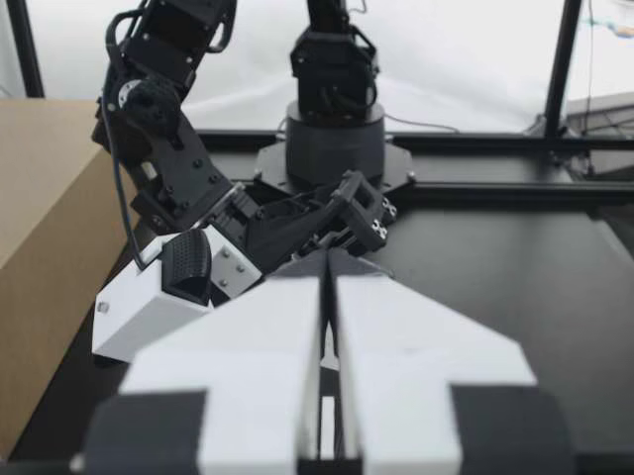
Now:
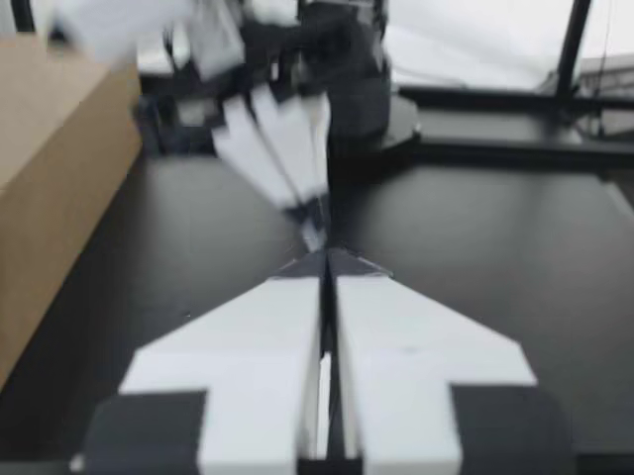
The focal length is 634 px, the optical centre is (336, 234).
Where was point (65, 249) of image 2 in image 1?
[76, 302]
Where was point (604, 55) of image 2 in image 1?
[589, 97]
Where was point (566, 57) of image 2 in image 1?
[552, 101]
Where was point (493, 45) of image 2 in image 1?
[482, 92]
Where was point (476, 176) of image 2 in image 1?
[471, 218]
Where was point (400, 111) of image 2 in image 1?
[395, 158]
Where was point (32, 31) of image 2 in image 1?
[41, 97]
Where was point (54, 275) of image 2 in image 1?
[66, 327]
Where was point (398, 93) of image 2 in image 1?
[392, 142]
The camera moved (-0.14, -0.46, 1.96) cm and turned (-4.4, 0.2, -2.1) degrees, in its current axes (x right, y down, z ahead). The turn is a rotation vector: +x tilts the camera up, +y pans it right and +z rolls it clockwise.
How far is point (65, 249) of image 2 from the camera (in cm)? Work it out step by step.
Same point in image 1: (76, 302)
Lens distortion: small
With the camera's turn undone = (76, 302) rotated by (4.4, -0.2, 2.1) degrees = (73, 244)
Shift in x = 73 - 65 = 8 px, too small to triangulate
Depth ~ 52.5 cm
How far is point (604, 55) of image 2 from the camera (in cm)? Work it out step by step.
Same point in image 1: (589, 97)
Lens distortion: small
With the camera's turn undone = (589, 97) rotated by (4.4, -0.2, 2.1) degrees = (597, 55)
Shift in x = 597 - 604 = -7 px, too small to triangulate
Depth ~ 100.5 cm
